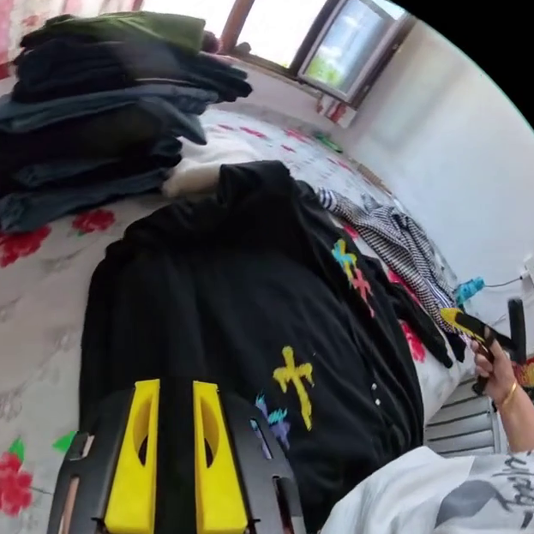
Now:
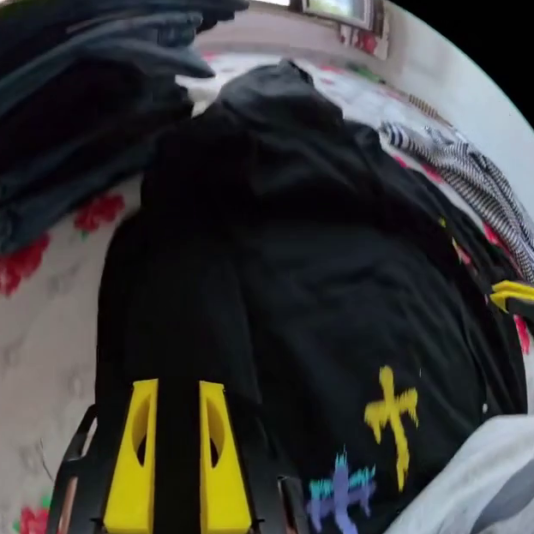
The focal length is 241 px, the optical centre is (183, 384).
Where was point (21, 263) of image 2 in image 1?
[20, 243]
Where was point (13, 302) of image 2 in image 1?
[7, 271]
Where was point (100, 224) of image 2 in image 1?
[95, 229]
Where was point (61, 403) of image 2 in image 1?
[47, 355]
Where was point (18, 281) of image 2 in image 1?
[15, 257]
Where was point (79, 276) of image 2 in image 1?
[74, 263]
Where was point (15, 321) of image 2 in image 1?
[8, 288]
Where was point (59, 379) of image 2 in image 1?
[48, 336]
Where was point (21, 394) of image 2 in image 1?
[6, 346]
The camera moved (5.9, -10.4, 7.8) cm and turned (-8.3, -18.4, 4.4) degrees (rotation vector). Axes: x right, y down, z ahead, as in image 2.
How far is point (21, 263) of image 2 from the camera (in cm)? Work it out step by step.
Same point in image 1: (20, 243)
Lens distortion: too large to triangulate
Depth ≈ 33.5 cm
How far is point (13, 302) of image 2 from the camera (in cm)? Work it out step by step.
Same point in image 1: (7, 271)
Lens distortion: too large to triangulate
Depth ≈ 32.1 cm
